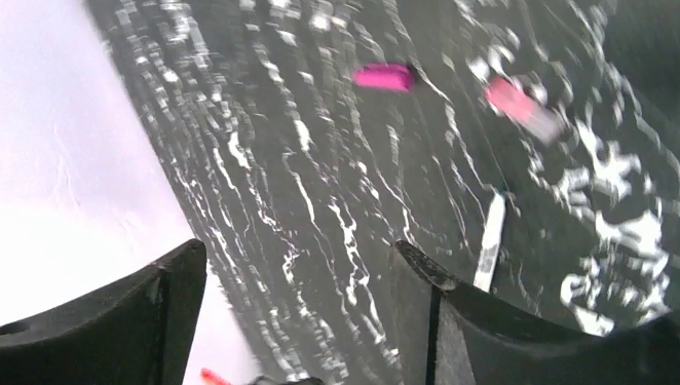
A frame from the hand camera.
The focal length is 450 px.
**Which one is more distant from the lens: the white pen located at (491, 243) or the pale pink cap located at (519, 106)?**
That would be the white pen.

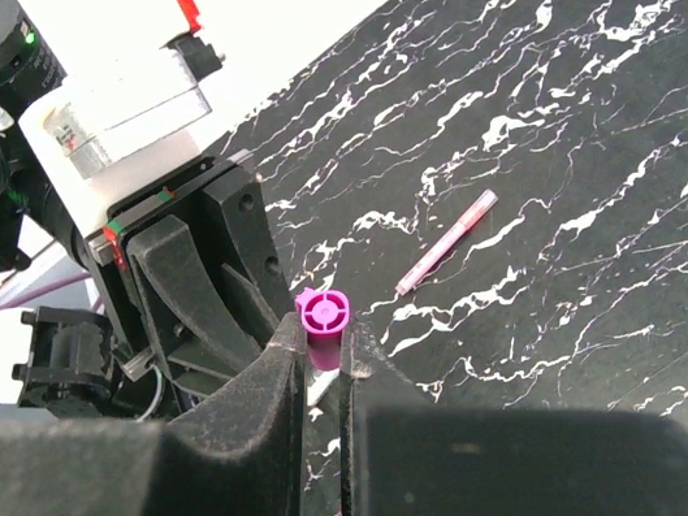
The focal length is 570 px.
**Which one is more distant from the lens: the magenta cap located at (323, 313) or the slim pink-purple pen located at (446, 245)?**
That would be the slim pink-purple pen.

